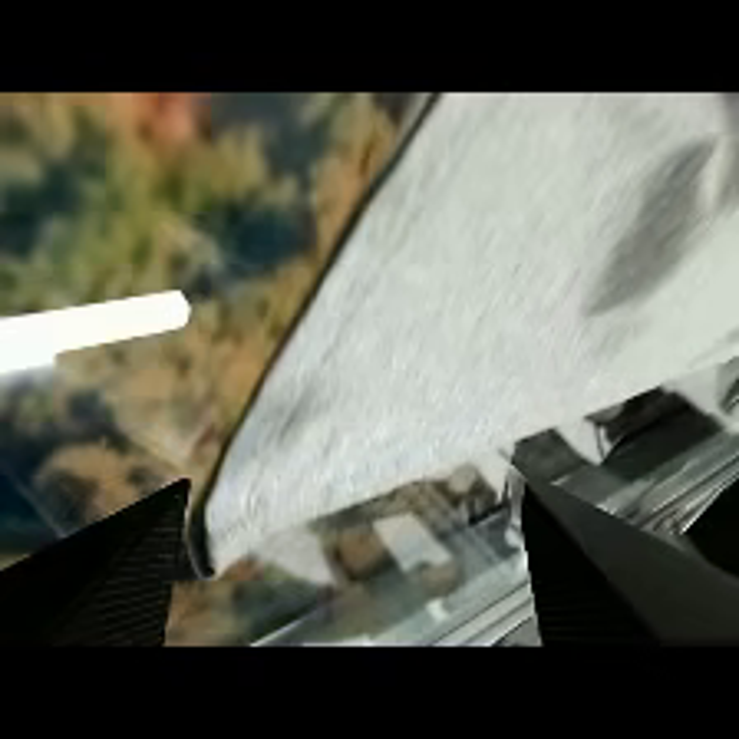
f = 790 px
Question: Depth of point [671, 519] from the viewer?
A) 668 millimetres B) 1171 millimetres
Answer: A)

Question: Point [727, 549] — depth?
A) 769 millimetres B) 409 millimetres
Answer: A)

Question: How far is point [671, 519] to point [727, 549]?
A) 227 millimetres B) 96 millimetres C) 148 millimetres
Answer: C)

